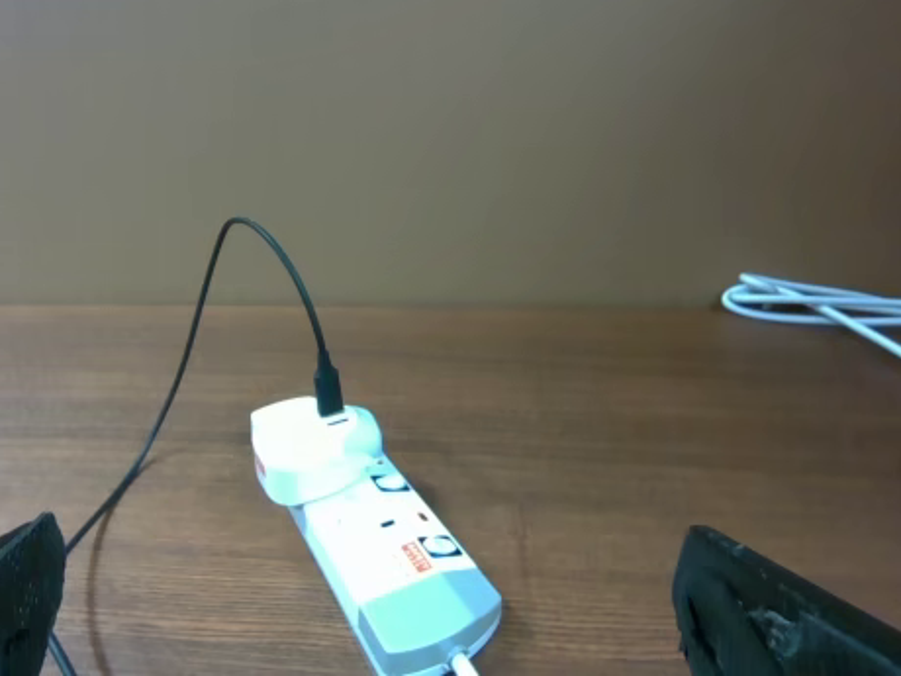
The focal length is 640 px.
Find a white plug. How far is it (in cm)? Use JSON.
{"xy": [318, 451], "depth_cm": 33.9}
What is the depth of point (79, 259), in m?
0.65
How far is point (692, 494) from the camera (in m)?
0.38
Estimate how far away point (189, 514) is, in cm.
37.4
